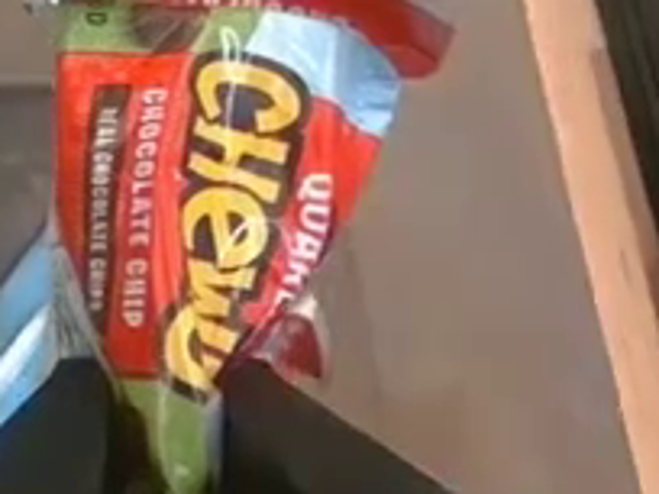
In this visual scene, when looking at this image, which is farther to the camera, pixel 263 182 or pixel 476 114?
pixel 476 114

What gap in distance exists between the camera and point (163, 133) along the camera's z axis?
95 mm

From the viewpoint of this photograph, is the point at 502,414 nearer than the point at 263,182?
No

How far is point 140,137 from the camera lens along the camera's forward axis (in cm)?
9.5

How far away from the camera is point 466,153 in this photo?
19.9cm

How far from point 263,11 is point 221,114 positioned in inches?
0.43

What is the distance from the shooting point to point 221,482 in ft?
0.31

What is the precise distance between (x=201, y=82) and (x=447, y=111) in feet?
0.36

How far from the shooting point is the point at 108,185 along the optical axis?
9.5cm

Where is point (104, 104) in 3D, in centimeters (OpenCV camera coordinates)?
(-2.1, -1.3, 9.5)

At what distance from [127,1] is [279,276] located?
0.03 meters

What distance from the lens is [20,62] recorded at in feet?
0.66

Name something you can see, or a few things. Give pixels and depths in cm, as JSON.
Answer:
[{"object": "red-wrapped granola bar", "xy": [234, 146], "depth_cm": 9.6}, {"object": "red bar", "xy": [169, 350], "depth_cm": 9.4}]

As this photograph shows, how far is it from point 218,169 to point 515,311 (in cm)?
11.0

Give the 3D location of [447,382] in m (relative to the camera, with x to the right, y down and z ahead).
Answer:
(0.020, 0.025, 0.210)

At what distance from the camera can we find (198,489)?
0.09m

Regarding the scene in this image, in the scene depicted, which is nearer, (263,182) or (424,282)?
(263,182)

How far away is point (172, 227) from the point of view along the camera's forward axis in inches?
3.72
